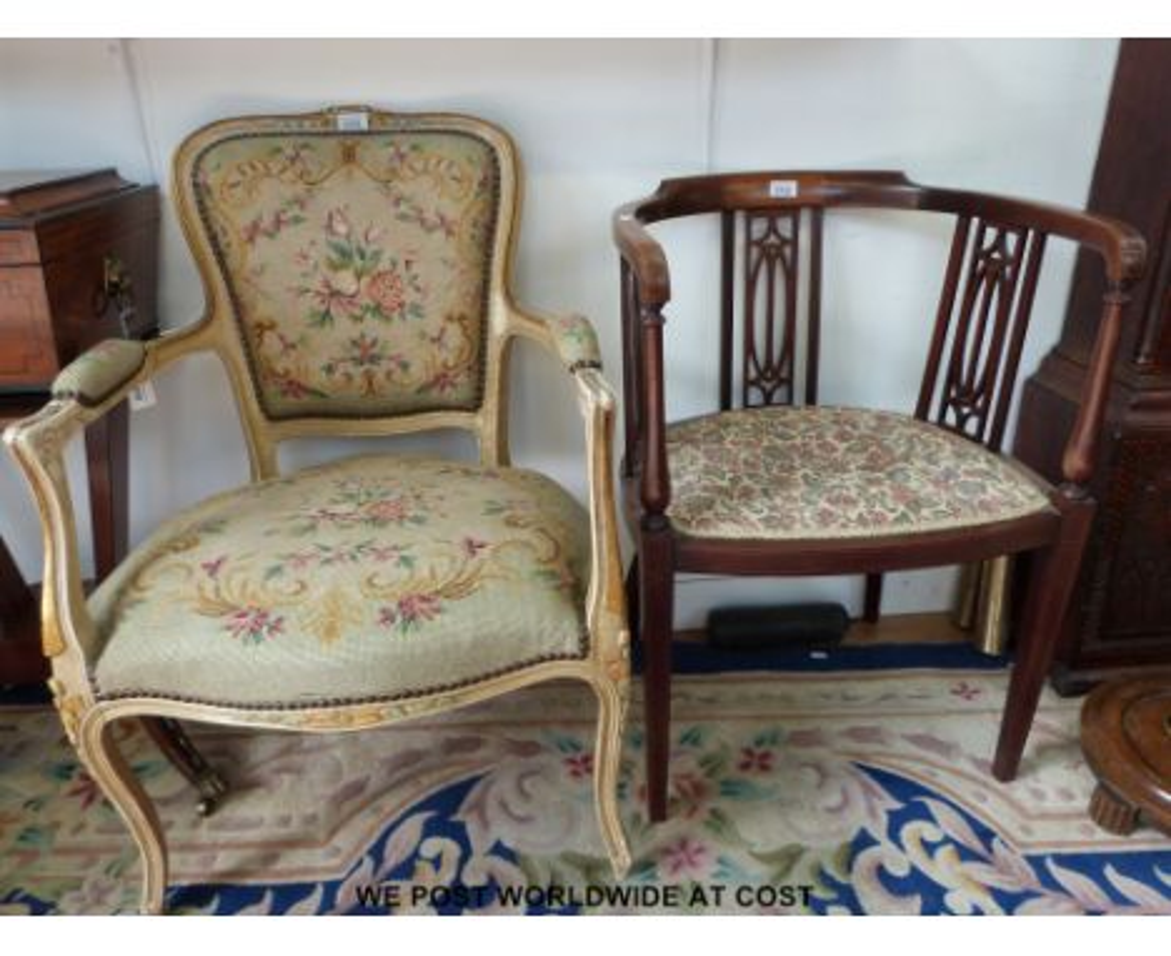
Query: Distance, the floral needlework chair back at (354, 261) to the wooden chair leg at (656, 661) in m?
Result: 0.62 m
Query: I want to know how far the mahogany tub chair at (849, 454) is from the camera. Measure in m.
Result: 1.47 m
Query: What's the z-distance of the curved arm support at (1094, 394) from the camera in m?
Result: 1.32 m
